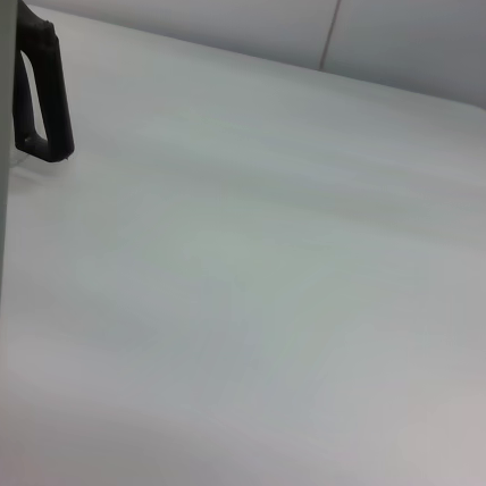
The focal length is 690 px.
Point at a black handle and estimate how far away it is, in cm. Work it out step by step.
Location: (36, 39)
Edges: (33, 13), (45, 160)
Apparent span = √((45 - 33)² + (160 - 13)²) = 147 px
Real span ≈ 9.6 cm
Distance = focal length × real span / apparent span = 690 × 9.6 / 147 = 45.1 cm
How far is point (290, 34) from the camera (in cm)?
81.8
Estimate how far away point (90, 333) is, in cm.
36.1
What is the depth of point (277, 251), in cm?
46.1
